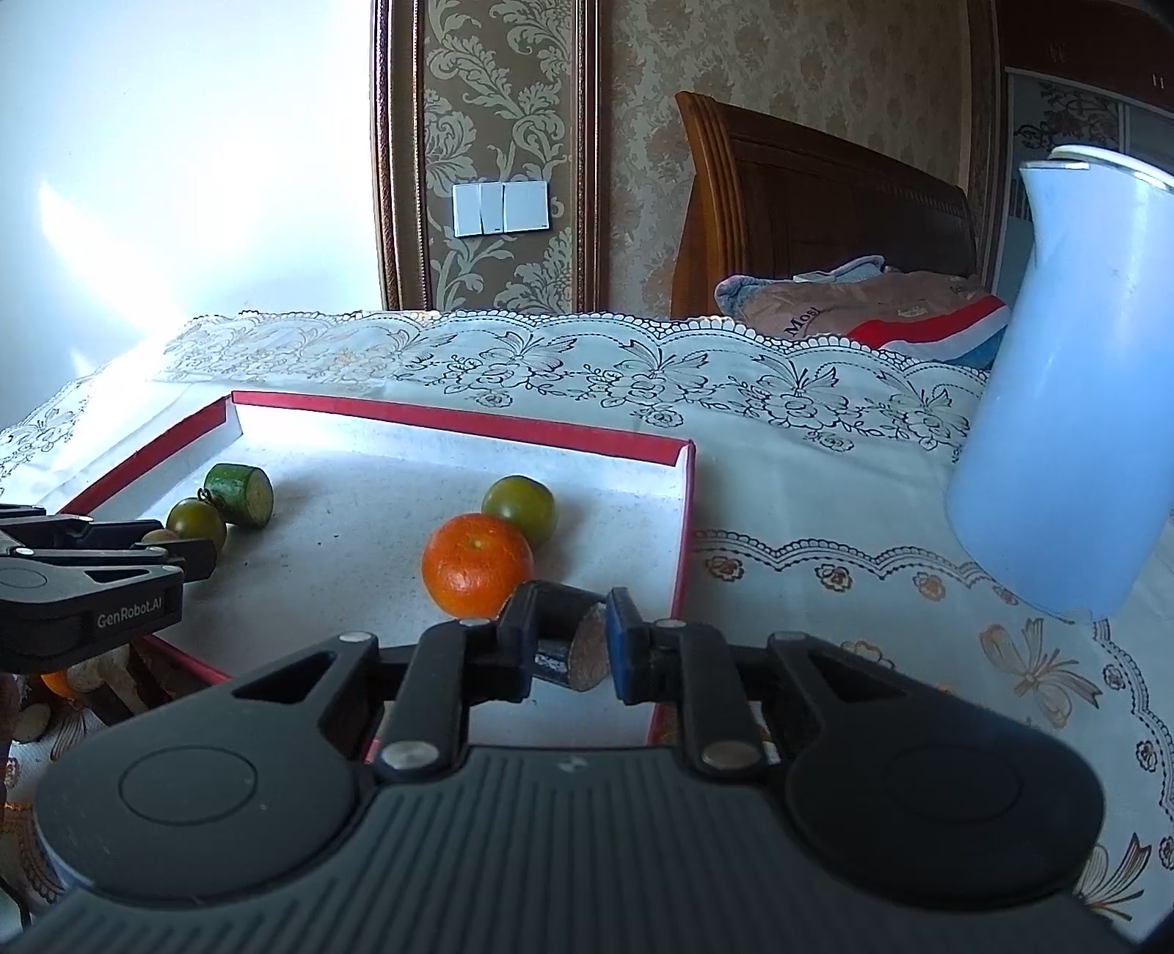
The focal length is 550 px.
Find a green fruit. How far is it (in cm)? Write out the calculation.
Position in the image: (515, 498)
Edges: (493, 484), (554, 529)
Span in the image = sqrt((554 - 493)^2 + (529 - 484)^2) = 76 px
Physical span ≈ 3.3 cm
Distance from the camera = focal length * physical span / span in the image = 550 * 3.3 / 76 = 23.9 cm
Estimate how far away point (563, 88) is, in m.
0.791
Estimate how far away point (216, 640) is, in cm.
19.0
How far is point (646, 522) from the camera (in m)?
0.265
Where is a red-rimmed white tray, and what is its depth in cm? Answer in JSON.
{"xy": [365, 478], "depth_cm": 29.7}
